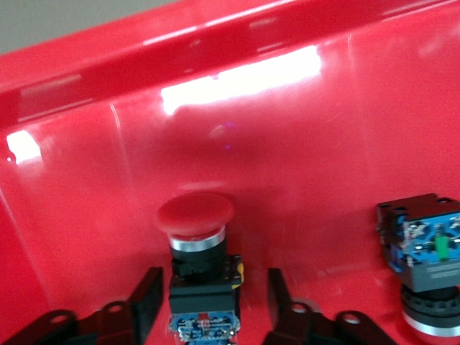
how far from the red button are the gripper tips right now 0.054 m
